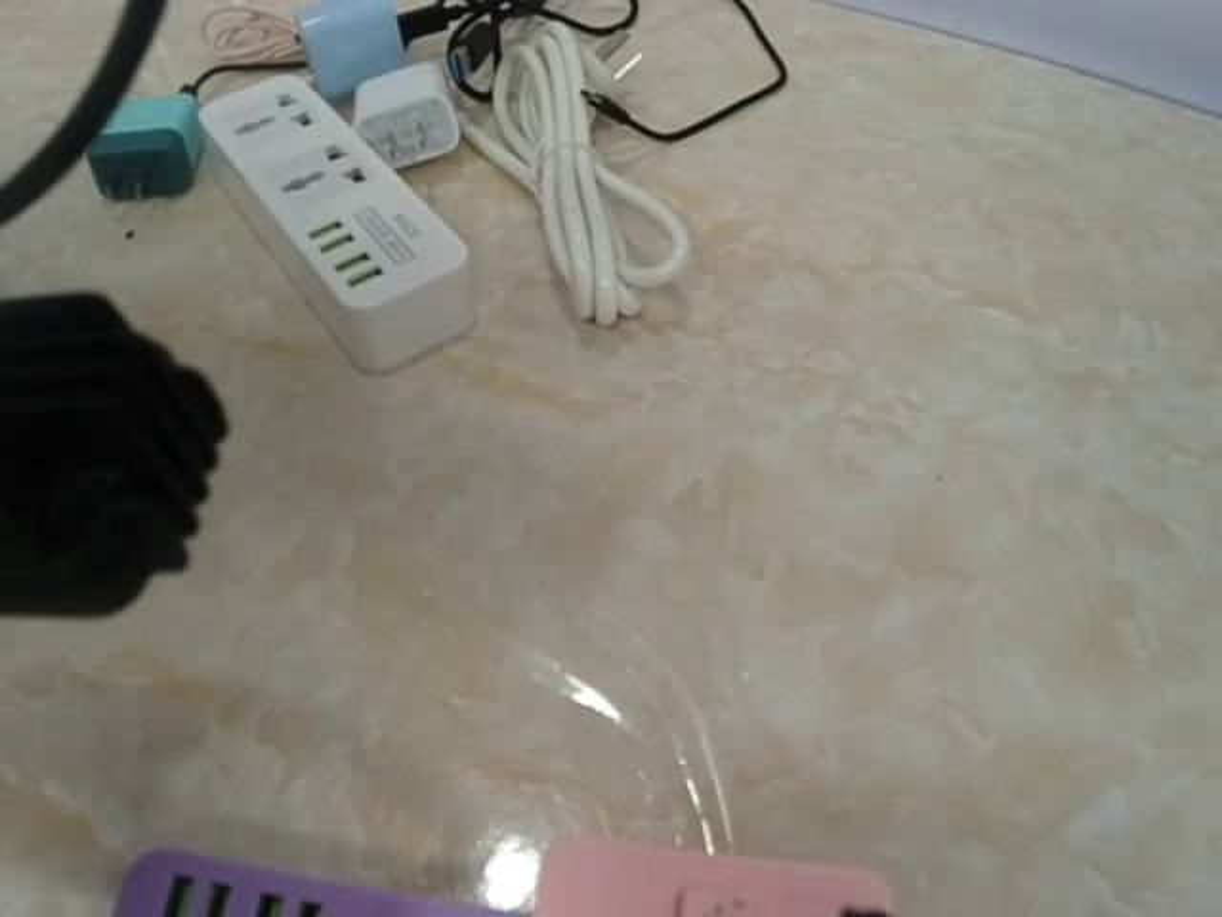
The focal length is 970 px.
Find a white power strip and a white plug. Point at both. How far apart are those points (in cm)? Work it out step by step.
White power strip: at (379, 268), depth ≈ 32.3 cm
White plug: at (405, 119), depth ≈ 37.9 cm
Difference across the image ≈ 7.3 cm
Depth difference = 37.9 - 32.3 = 5.6 cm
Straight-line distance = √(difference across the image² + depth difference²) = √(7.3² + 5.6²) = 9.2 cm
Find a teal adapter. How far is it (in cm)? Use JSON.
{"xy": [146, 153], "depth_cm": 37.9}
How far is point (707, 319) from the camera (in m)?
0.35
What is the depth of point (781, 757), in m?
0.26
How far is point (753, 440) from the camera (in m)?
0.32
